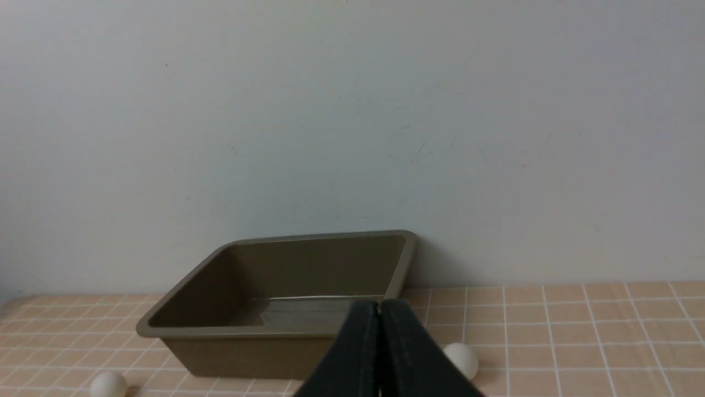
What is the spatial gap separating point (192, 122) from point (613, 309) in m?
0.586

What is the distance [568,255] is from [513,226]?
0.079m

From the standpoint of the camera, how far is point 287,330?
51.6cm

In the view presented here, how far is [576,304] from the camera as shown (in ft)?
1.994

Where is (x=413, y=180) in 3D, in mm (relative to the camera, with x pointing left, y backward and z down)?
(-65, -645, -36)

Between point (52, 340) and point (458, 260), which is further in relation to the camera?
point (52, 340)

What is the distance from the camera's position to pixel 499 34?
543 mm

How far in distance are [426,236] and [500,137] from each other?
0.549 ft

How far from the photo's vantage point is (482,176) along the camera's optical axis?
0.619 m

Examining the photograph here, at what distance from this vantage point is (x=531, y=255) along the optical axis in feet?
2.134

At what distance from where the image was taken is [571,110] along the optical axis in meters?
0.558

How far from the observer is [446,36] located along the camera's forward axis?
557mm

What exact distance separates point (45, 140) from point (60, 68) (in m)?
0.131

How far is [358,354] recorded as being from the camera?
0.089 metres

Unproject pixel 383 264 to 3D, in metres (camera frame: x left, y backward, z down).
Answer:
(-0.027, -0.689, 0.079)

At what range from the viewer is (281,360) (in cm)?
55.6

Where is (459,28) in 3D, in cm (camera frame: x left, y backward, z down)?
(-10.5, -55.1, -19.6)

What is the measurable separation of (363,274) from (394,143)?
194 millimetres

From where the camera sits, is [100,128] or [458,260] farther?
[100,128]

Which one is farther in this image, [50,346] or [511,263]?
[50,346]

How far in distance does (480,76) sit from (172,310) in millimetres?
466

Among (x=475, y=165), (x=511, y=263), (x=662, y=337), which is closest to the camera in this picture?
(x=662, y=337)

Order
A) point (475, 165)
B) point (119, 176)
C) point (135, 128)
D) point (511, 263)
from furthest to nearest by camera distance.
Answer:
point (119, 176), point (135, 128), point (511, 263), point (475, 165)
